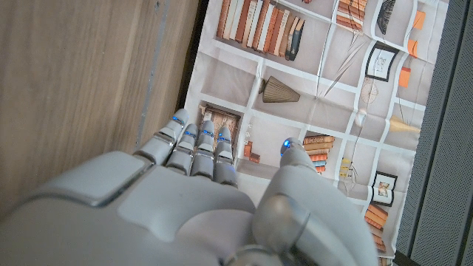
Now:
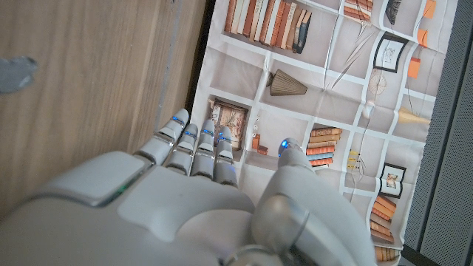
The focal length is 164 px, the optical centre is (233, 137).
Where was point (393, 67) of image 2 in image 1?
[384, 76]
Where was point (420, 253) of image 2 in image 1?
[411, 259]
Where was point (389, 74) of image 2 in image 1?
[380, 83]
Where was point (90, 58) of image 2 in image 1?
[44, 69]
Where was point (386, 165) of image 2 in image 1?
[377, 173]
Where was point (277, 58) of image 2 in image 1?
[270, 64]
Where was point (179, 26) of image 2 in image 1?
[166, 31]
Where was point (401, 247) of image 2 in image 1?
[393, 256]
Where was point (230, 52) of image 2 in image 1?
[222, 58]
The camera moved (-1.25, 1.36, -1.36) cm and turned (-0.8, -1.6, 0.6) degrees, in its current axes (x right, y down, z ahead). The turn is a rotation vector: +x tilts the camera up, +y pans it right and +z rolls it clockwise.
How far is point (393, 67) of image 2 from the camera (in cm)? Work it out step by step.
In image 1: (384, 76)
Lens distortion: small, but non-square pixels can throw off triangulation
Depth by eye ≈ 56.6 cm
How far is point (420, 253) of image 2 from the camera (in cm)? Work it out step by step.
In image 1: (411, 259)
Lens distortion: small, but non-square pixels can throw off triangulation
Depth by eye ≈ 104.7 cm
